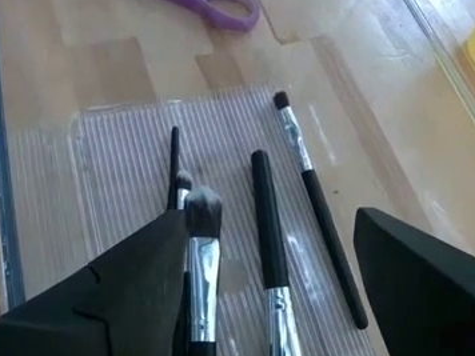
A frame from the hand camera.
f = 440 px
- Compute the distance along the gripper's forward axis from the finger tips to the brushes at x=268, y=242. Roughly is fine.
- 0.09 meters
- In the eye-in-hand camera, how far vertically is the brushes at x=268, y=242 from the gripper's approach line? Roughly is fine.
- Down 0.06 meters
